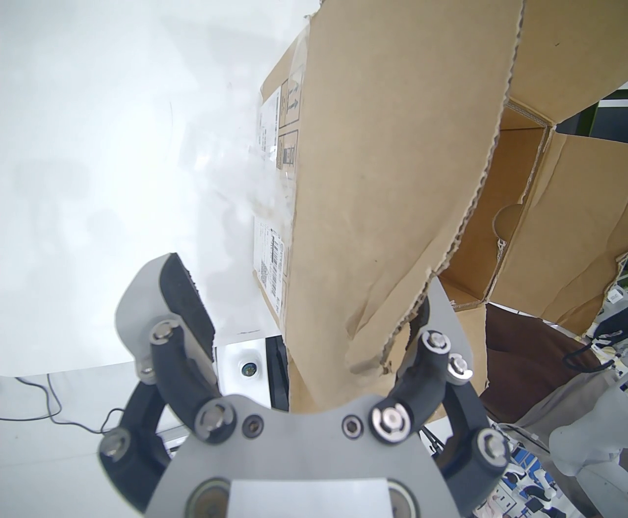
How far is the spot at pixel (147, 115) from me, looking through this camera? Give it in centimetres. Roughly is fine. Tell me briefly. It's about 24 centimetres away.
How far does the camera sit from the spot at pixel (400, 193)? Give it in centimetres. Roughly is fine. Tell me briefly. The spot at pixel (400, 193) sits about 8 centimetres away.
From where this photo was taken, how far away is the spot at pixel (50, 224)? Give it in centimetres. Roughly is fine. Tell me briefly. The camera is 24 centimetres from the spot at pixel (50, 224).
